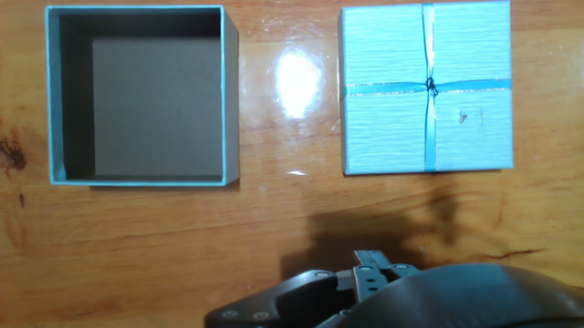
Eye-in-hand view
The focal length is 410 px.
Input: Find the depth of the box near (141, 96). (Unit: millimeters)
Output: 409
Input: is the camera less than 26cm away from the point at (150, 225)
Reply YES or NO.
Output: NO
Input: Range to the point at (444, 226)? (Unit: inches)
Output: 16.3
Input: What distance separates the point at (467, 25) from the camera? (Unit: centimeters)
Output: 37.1
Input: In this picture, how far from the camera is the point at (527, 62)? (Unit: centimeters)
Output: 40.7
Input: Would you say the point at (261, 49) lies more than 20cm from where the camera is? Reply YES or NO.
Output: YES
